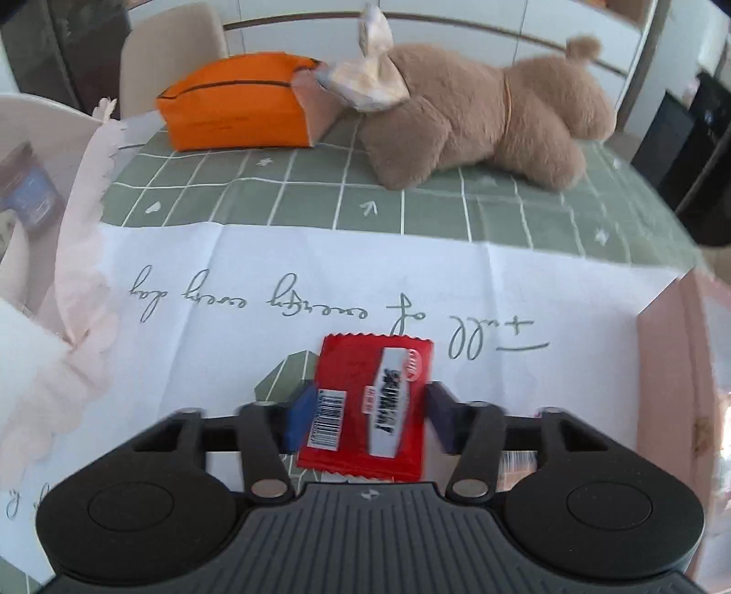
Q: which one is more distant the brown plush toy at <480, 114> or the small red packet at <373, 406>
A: the brown plush toy
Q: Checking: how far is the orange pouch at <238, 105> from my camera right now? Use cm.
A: around 24.0 cm
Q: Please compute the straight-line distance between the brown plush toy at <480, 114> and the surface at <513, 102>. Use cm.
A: around 3.8 cm
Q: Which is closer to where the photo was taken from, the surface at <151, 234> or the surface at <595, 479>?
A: the surface at <595, 479>
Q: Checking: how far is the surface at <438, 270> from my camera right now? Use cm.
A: around 21.5 cm
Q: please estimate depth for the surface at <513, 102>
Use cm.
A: around 21.1 cm
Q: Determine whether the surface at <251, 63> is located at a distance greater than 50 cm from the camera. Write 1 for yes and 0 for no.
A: 0
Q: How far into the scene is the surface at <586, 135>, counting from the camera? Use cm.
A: around 22.2 cm
